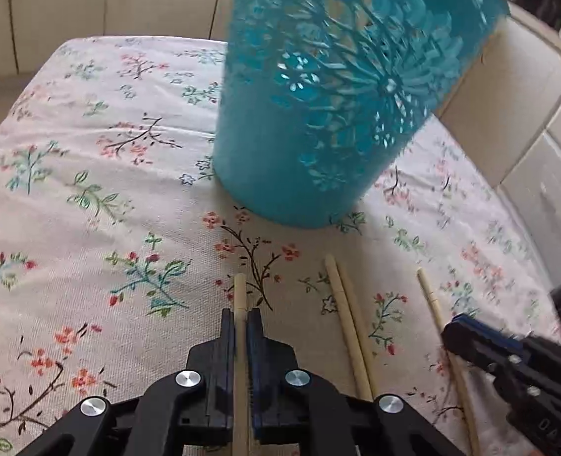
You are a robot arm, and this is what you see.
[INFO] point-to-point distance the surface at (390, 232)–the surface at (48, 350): 208 mm
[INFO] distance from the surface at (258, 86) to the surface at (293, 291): 96 mm
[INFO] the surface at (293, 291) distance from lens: 149 mm
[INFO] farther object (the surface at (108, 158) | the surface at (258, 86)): The surface at (108, 158)
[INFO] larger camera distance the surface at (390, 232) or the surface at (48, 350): The surface at (390, 232)
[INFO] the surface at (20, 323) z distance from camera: 89 mm
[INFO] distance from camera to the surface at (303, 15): 86 mm
